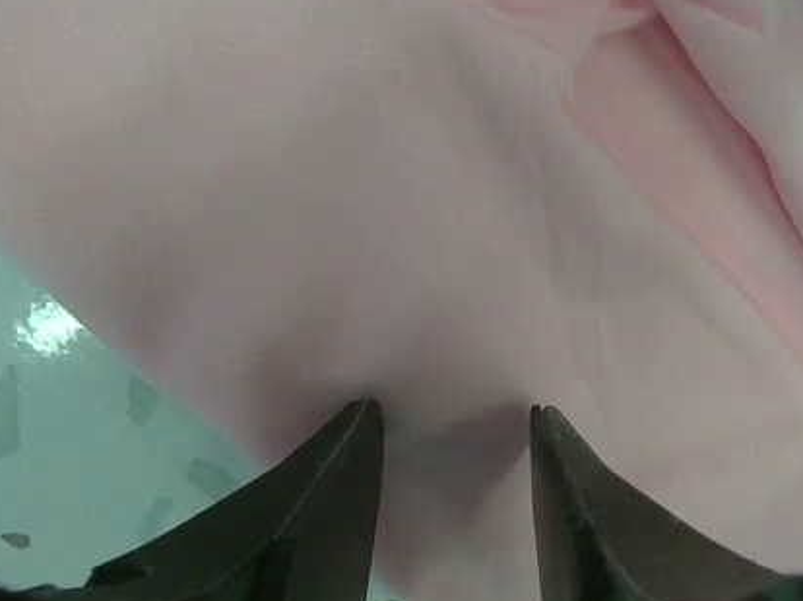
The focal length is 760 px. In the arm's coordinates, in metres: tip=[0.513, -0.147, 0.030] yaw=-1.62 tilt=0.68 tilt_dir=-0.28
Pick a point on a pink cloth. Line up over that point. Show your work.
Pink cloth: pixel (683, 132)
Going straight down, the gripper lands at: (447, 401)
Gap right in the image: about 0.050 m
Gap up in the image: about 0.056 m
Image right, in the arm's axes = (cos(yaw), sin(yaw)) = (cos(-1.62), sin(-1.62)) = (-0.049, -0.999)
Image up, in the arm's axes = (-sin(yaw), cos(yaw)) = (0.999, -0.049)
Move = gap right * image right + gap up * image up = 0.050 * (-0.049, -0.999) + 0.056 * (0.999, -0.049) = (0.053, -0.053) m
Goal = tip + move = (0.513, -0.147) + (0.053, -0.053) = (0.566, -0.200) m
Length of the move = sqrt(0.053^2 + (-0.053)^2) = 0.075 m
Lined up already (within 0.02 m)? 0.075 >= 0.02, so no
